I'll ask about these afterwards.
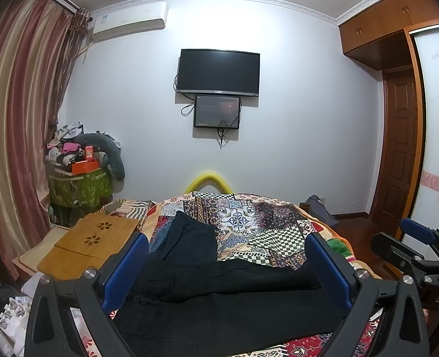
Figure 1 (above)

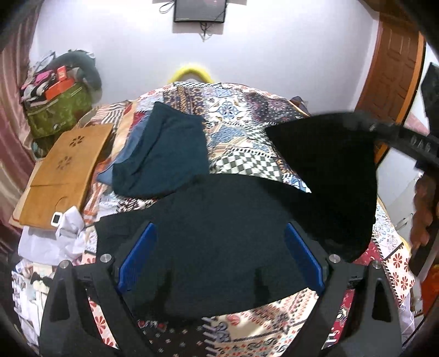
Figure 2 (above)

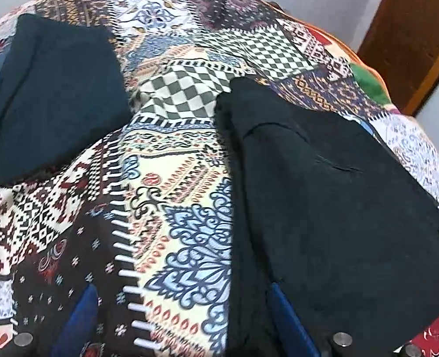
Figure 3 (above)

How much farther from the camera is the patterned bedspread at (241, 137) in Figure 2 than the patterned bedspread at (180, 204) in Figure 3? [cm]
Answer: 27.9 centimetres.
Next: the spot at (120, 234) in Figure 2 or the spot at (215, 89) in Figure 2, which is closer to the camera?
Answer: The spot at (120, 234) in Figure 2.
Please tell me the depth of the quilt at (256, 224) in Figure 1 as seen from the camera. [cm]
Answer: 87.8 centimetres.
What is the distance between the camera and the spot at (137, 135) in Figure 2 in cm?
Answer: 45.0 centimetres.
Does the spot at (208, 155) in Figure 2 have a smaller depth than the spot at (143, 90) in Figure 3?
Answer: No.
